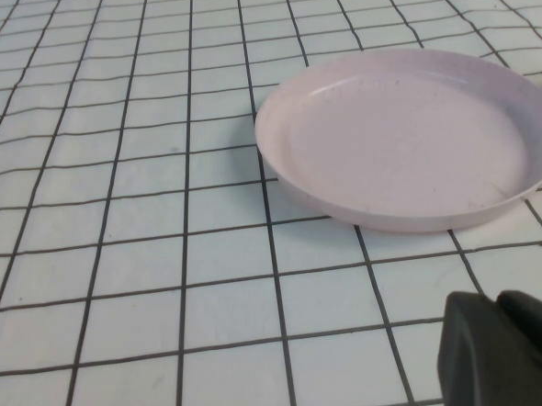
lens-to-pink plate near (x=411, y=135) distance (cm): 36
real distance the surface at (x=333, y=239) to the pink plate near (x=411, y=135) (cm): 10
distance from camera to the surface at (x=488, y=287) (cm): 26
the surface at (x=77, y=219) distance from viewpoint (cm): 33
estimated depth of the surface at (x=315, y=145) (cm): 36
